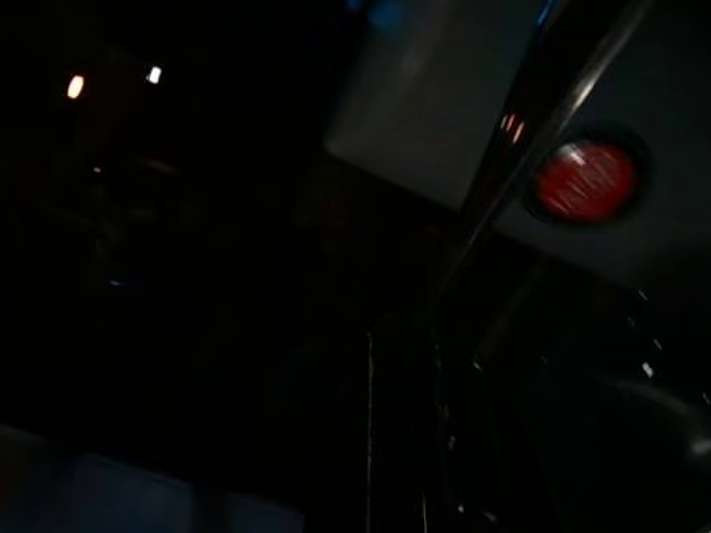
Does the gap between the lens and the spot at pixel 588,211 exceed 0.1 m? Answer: yes
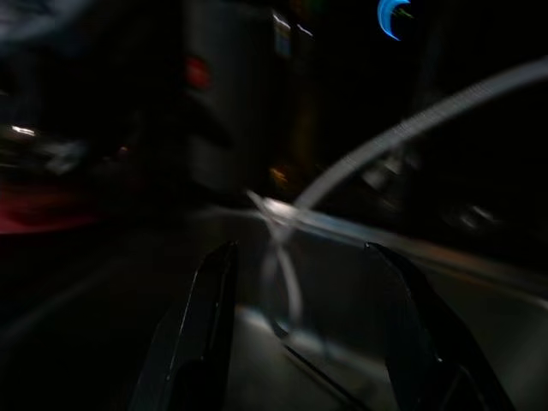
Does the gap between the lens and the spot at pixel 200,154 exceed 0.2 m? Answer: yes
